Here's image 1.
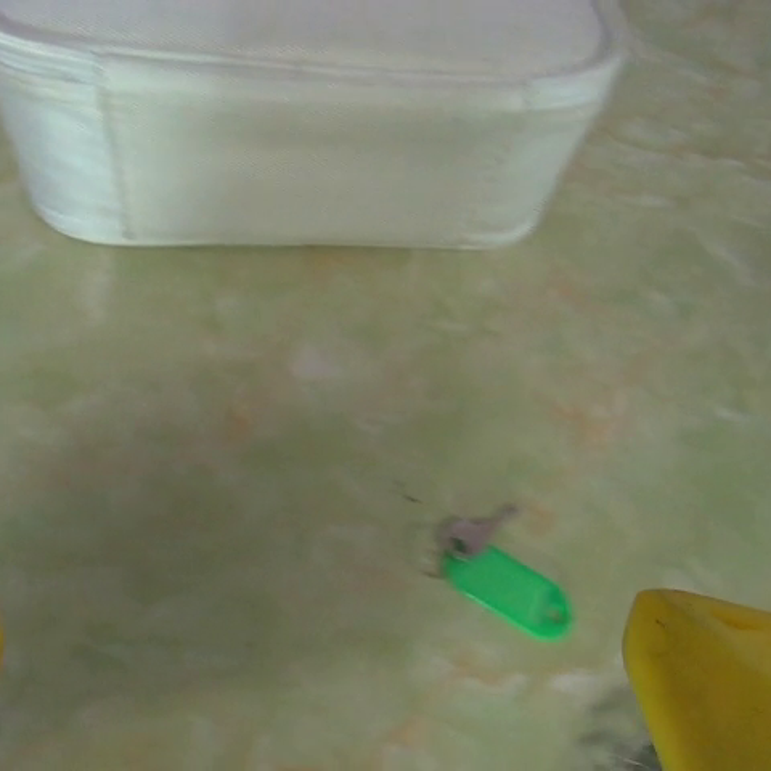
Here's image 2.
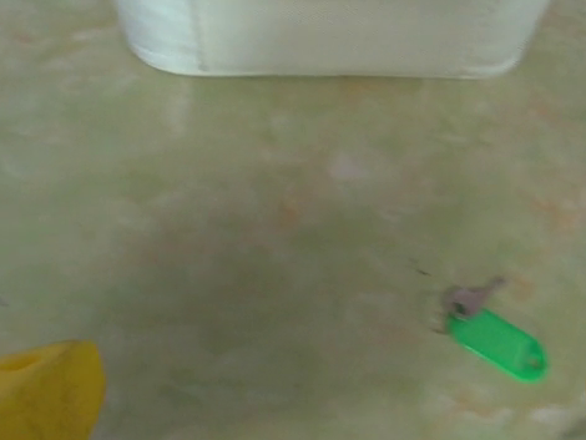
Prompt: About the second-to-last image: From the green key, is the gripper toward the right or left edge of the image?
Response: left

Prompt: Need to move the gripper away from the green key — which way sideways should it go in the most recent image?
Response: left

